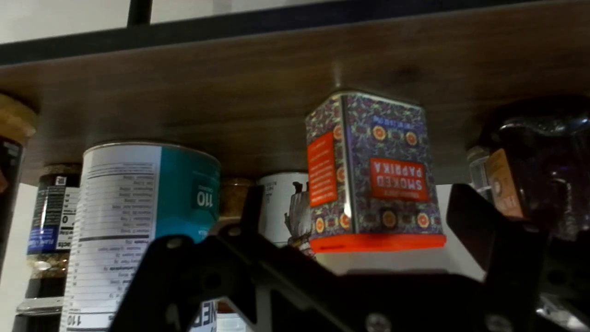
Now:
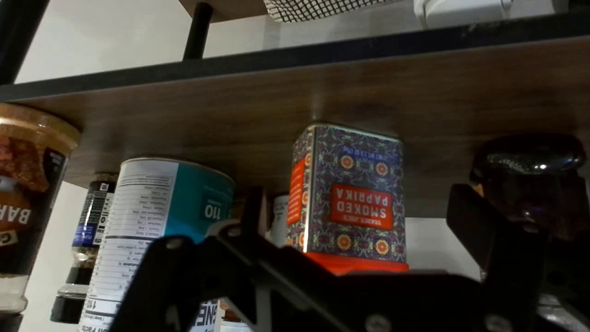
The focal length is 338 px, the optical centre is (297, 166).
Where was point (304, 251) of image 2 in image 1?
[350, 234]
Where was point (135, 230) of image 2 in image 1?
[119, 228]
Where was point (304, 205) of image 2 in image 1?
[341, 183]
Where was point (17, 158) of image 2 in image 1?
out of view
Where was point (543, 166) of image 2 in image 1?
[563, 126]
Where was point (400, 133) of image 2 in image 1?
[421, 100]
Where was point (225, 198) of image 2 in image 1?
[214, 182]
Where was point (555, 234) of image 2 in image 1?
[581, 191]
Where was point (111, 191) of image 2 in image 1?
[74, 185]
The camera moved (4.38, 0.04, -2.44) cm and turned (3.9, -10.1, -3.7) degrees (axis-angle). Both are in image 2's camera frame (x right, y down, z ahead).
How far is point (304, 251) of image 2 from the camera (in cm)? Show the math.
In image 1: (350, 234)
Lens distortion: small
Without the rotation = (350, 234) rotated by (-3.9, 10.1, 3.7) degrees = (409, 267)
Disparity in x = 409 - 304 = 105 px
Pixels from centre = 409 - 297 = 112 px
Depth = (focal length * move right - pixels from centre * move ahead) / disparity = (338 * 4.38 - 112 * (-2.44)) / 105 = (1480.44 - (-273.28)) / 105 = 1753.72 / 105 = 16.7 cm
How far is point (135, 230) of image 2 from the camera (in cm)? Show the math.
In image 1: (119, 228)
Lens distortion: small
Without the rotation = (119, 228) rotated by (-3.9, 10.1, 3.7) degrees = (184, 238)
Disparity in x = 184 - 135 = 49 px
Pixels from centre = 184 - 297 = -113 px
Depth = (focal length * move right - pixels from centre * move ahead) / disparity = (338 * 4.38 - (-113) * (-2.44)) / 49 = (1480.44 - 275.72) / 49 = 1204.72 / 49 = 24.6 cm
